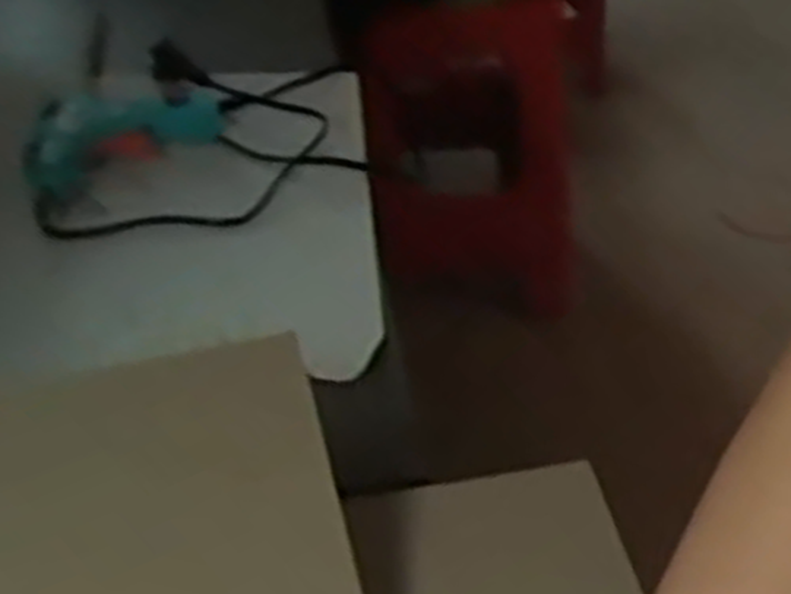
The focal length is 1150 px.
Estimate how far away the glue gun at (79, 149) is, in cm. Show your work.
Endpoints: (26, 180), (217, 94)
Actual size ≈ 13.1 cm
Size in the image = sqrt((217 - 26)^2 + (180 - 94)^2) = 209 px
Depth = focal length * actual size / size in the image = 1150 * 13.1 / 209 = 72.1 cm
